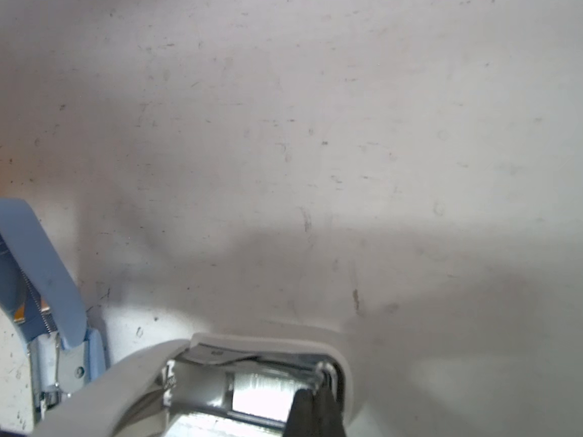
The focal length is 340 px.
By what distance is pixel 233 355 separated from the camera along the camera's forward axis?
0.381 ft

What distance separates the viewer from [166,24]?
15.4 cm

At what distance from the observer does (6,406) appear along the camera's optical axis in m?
0.166

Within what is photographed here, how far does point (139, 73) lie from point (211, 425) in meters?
0.140

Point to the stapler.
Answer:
(82, 416)

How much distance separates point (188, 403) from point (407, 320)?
0.073 m

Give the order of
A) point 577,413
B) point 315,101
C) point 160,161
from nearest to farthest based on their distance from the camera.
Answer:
point 577,413 < point 315,101 < point 160,161

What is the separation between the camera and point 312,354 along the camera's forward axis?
0.360 ft

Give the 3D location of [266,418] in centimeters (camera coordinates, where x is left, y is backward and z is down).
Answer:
(0.7, -10.4, 5.6)

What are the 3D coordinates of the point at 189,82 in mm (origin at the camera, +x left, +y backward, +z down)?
(42, -145, -54)

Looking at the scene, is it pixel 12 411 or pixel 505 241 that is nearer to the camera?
pixel 505 241

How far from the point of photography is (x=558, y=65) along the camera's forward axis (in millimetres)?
95

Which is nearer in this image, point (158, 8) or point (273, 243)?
point (273, 243)

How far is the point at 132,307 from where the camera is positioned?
14.5 centimetres

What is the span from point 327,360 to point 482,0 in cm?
11.9

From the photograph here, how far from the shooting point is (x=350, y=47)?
0.120 m

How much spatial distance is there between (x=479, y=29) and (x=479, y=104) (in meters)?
0.024

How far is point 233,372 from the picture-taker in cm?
10.9
